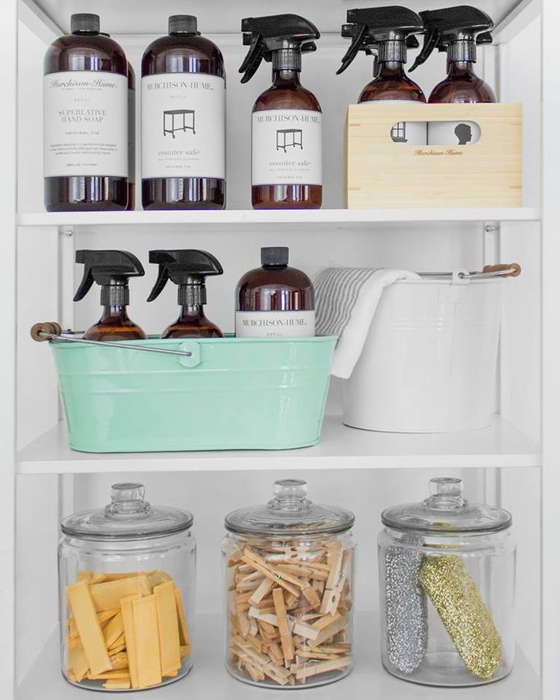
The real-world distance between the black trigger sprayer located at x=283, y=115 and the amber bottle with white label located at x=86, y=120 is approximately 0.23 meters.
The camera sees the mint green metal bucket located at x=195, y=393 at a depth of 1.61 meters.
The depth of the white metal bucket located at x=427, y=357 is 1.70 meters.
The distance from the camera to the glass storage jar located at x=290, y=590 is 1.65 meters.
